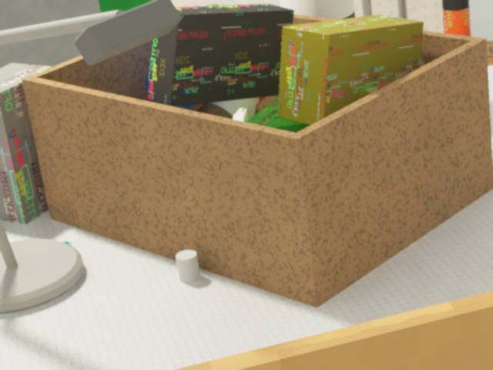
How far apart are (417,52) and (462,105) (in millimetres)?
77

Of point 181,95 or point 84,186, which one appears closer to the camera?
point 181,95

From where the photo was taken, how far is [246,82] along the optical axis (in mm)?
1311

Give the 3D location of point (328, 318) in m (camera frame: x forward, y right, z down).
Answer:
(1.126, 0.075, 0.122)

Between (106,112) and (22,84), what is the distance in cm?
16.1

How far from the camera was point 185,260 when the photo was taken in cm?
121.4

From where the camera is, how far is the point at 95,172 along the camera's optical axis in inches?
51.75

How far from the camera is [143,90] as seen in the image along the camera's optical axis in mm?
1464

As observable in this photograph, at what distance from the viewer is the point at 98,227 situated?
4.430ft

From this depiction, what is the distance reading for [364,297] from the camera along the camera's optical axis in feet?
3.782

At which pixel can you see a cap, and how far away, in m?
[188, 266], 1.217 m

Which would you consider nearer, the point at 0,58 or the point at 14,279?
the point at 14,279

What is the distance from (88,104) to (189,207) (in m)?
0.159

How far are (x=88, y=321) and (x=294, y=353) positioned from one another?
0.388 metres

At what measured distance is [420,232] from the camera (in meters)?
1.250

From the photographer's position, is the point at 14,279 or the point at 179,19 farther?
the point at 14,279

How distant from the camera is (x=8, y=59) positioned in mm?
3573

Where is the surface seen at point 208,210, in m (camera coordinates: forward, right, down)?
(1.204, -0.037, 0.024)
